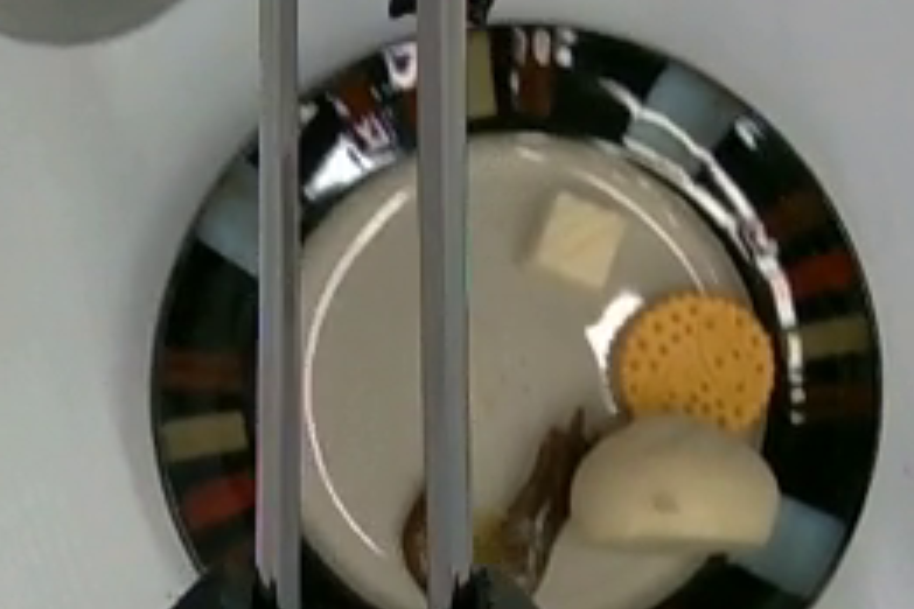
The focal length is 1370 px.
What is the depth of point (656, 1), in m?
0.440
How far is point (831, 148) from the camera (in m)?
0.445
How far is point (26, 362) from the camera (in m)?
0.428
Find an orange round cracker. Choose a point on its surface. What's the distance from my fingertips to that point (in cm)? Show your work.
Where the fingertips would meet: pixel (359, 602), depth ~ 14.9 cm
Orange round cracker: pixel (695, 355), depth ~ 42.2 cm
Forward = object depth - fingertip depth = 42.2 - 14.9 = 27.3 cm
Right of the fingertips ~ 10.5 cm
Down from the fingertips ~ -4.1 cm
Total distance = sqrt(forward**2 + right**2 + down**2) = sqrt(27.3**2 + 10.5**2 + (-4.1)**2) = 29.5 cm
